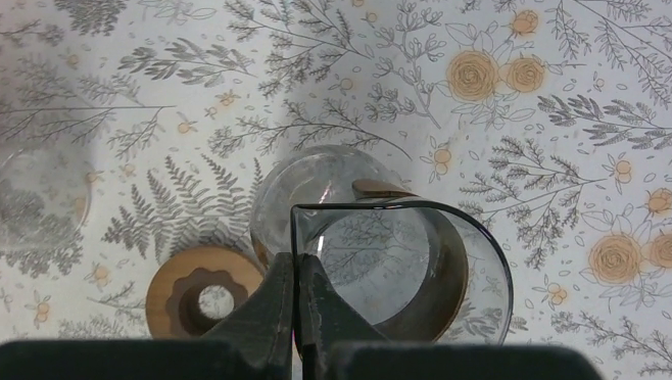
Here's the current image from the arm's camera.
Query: Point column 282, row 313 vs point column 189, row 303, which is nearer the lens?
Result: Point column 282, row 313.
Query: How far off is point column 54, row 148 from whoever took this picture? (in cm) Say it as you would aloud.
Result: Thirty-five centimetres.
Query: What distance separates point column 218, row 95 from the camera? (in cm) Say it as you would aloud.
Result: Thirty-five centimetres.
Query: How distant is point column 521, row 196 from point column 54, row 148? (in cm) Say it as you would aloud.
Result: Thirty-eight centimetres.
Query: Looking at this photo, what's the depth of point column 521, row 196? (in cm) Say it as you would aloud.
Result: Thirty-six centimetres.
